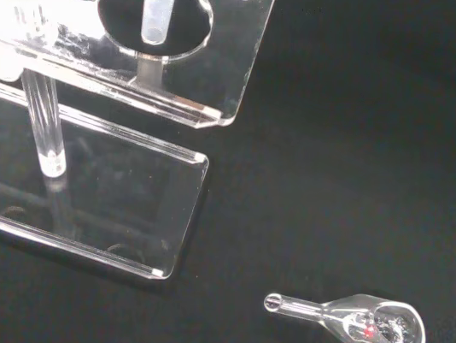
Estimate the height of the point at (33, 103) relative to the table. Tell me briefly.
It's 8.9 cm up.

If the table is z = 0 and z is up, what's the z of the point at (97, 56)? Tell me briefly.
It's 18.3 cm up.

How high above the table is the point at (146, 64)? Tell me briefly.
Its height is 18.4 cm.

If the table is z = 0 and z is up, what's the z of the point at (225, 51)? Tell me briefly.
Its height is 18.5 cm.

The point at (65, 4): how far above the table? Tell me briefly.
Its height is 18.3 cm.

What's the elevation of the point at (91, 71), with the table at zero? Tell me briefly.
It's 18.2 cm up.

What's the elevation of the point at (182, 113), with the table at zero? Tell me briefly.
It's 18.1 cm up.

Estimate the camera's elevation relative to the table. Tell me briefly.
It's 34.3 cm up.

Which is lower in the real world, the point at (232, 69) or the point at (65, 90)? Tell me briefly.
The point at (65, 90) is lower.

